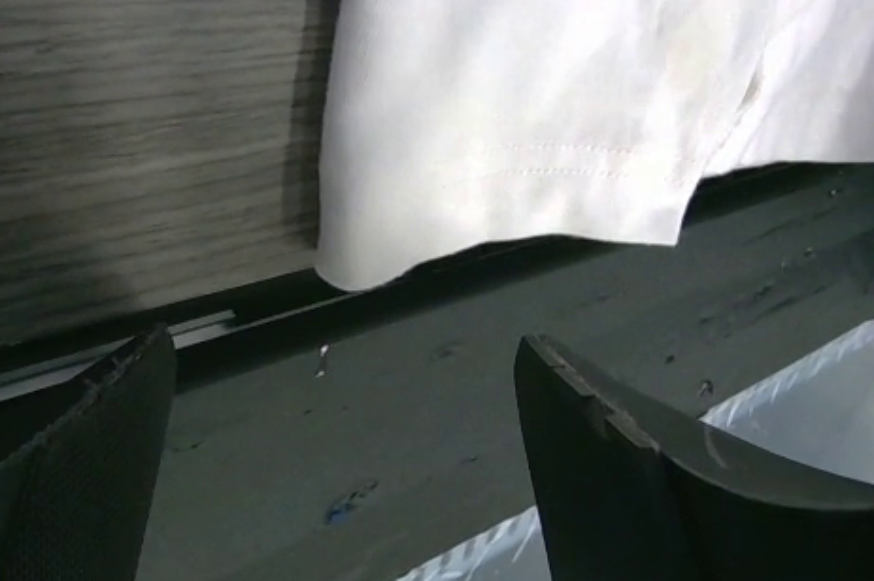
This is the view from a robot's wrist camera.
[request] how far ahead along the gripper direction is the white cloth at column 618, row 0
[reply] approx. 0.052 m
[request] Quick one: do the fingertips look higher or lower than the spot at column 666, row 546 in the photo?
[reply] higher
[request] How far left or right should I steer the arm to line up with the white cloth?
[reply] 0.054 m to the right
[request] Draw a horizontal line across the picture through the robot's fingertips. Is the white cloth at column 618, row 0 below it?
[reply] no
